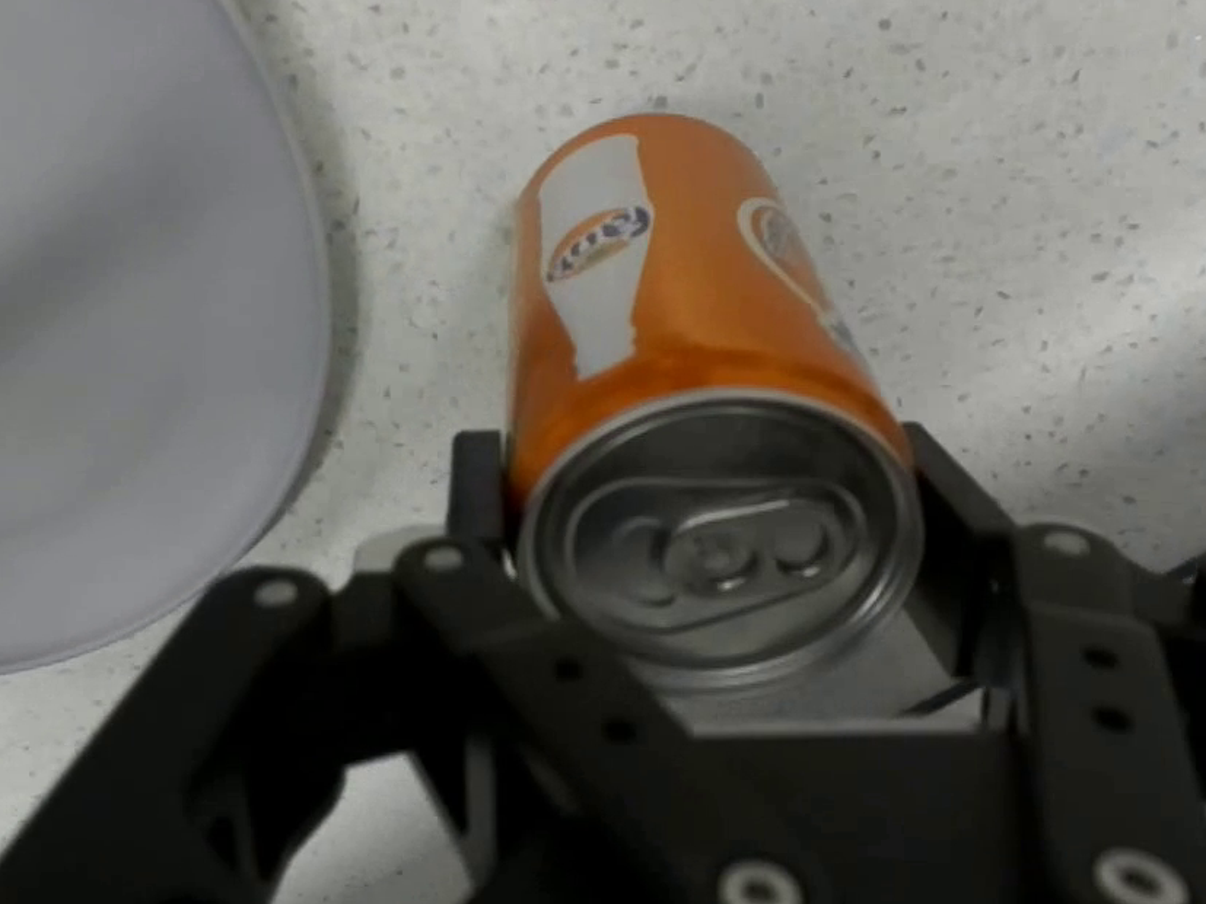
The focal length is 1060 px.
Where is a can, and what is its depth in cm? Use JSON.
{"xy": [713, 492], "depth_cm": 14.6}
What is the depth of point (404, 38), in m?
0.223
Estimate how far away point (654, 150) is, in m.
0.203
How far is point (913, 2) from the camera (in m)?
0.220
